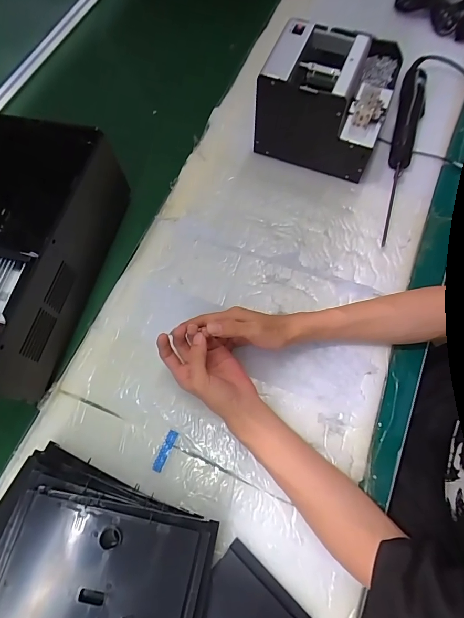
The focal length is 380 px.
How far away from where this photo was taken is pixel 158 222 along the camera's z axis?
586mm

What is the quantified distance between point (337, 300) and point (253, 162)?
27.3cm

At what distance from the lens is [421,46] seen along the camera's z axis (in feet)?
2.144

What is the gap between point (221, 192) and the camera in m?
0.605

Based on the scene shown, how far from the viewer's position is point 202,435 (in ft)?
1.528

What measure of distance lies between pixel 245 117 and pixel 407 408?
1.746 ft

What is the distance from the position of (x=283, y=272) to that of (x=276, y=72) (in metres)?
0.263

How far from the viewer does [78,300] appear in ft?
1.712

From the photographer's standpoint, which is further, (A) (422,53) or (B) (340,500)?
(A) (422,53)

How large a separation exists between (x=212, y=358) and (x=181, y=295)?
12.6 cm

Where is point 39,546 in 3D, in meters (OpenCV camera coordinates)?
(-0.180, 0.222, 0.351)

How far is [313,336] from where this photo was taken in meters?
0.470

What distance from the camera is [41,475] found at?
38.7cm

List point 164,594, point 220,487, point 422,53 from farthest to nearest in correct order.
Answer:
1. point 422,53
2. point 220,487
3. point 164,594

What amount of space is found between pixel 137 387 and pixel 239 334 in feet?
0.530

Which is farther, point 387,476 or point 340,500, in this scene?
point 387,476

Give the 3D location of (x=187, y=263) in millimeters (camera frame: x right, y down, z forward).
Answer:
(-65, -68, 554)

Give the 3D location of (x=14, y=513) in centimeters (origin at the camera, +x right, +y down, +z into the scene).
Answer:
(-21.7, 20.4, 37.6)

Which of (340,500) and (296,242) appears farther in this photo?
(296,242)

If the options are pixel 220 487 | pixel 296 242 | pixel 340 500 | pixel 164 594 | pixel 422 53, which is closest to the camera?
pixel 164 594

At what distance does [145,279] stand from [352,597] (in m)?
0.456

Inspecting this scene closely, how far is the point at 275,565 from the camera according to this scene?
0.411m

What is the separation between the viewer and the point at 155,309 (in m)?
0.530
